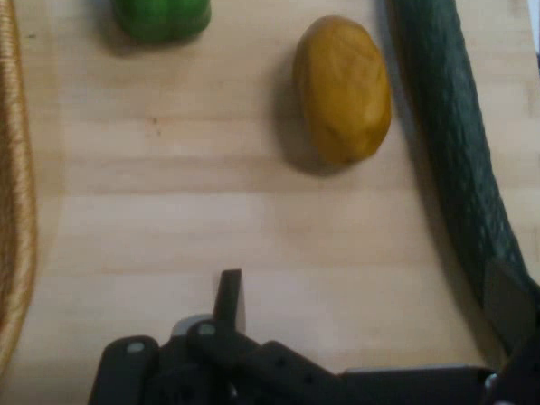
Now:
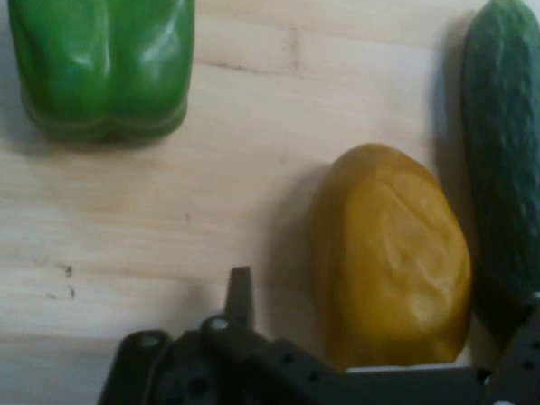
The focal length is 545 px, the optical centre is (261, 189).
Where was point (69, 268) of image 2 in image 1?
[155, 118]
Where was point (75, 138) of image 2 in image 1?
[147, 39]
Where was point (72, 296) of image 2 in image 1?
[159, 134]
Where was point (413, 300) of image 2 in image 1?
[352, 96]
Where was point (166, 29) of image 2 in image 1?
out of view
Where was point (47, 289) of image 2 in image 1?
[144, 131]
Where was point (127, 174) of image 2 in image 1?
[180, 61]
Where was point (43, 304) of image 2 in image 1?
[143, 139]
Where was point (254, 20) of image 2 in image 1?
out of view
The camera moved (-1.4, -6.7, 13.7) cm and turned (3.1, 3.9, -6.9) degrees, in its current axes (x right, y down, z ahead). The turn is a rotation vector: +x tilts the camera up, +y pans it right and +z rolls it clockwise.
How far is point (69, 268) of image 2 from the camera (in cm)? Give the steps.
Match in image 1: (155, 118)
Lens distortion: small
Corrected for the turn = (155, 118) rotated by (-3.1, -3.9, 6.9) degrees = (124, 132)
Disparity in y = 132 − 268 = -136 px
Pixels from centre = 132 − 189 = -57 px
Depth = (focal length × move down − pixels from centre × move ahead) ÷ disparity = (545 × (-6.7) − (-57) × 13.7) ÷ (-136) = (-3651.5 − (-780.9)) ÷ (-136) = -2870.6 ÷ (-136) = 21.1 cm
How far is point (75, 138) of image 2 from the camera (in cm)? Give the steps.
Match in image 1: (147, 39)
Lens distortion: small
Corrected for the turn = (147, 39) rotated by (-3.1, -3.9, 6.9) degrees = (127, 53)
Disparity in y = 53 − 138 = -85 px
Pixels from centre = 53 − 189 = -136 px
Depth = (focal length × move down − pixels from centre × move ahead) ÷ disparity = (545 × (-6.7) − (-136) × 13.7) ÷ (-85) = (-3651.5 − (-1863.2)) ÷ (-85) = -1788.3 ÷ (-85) = 21.0 cm
